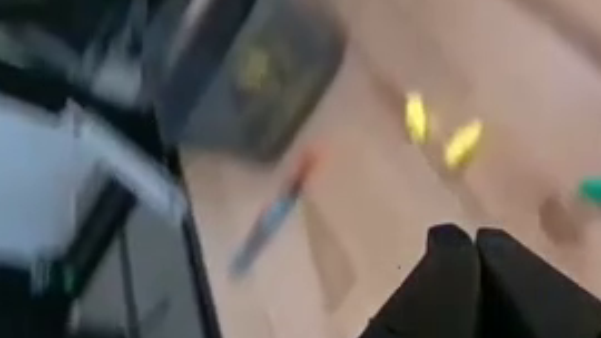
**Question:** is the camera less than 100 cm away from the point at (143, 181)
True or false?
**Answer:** True

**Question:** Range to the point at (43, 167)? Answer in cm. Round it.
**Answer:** Around 357 cm.

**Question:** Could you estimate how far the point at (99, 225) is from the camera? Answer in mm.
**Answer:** About 835 mm.

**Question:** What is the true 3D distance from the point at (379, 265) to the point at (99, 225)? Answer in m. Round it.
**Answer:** That's roughly 0.49 m.

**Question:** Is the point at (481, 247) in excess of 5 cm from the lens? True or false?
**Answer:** True

